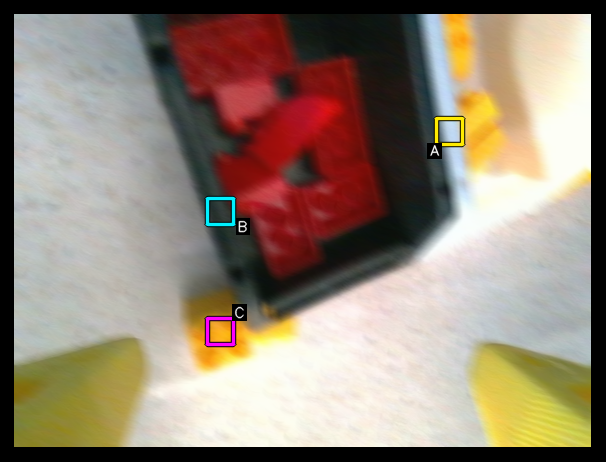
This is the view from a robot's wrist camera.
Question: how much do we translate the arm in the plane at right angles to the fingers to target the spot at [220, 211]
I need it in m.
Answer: Left 0.037 m, then up 0.013 m

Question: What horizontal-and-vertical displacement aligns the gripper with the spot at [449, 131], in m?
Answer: Right 0.070 m, then up 0.037 m

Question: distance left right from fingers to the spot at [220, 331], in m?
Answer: Left 0.049 m

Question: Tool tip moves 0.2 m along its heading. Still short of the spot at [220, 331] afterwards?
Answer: Nope

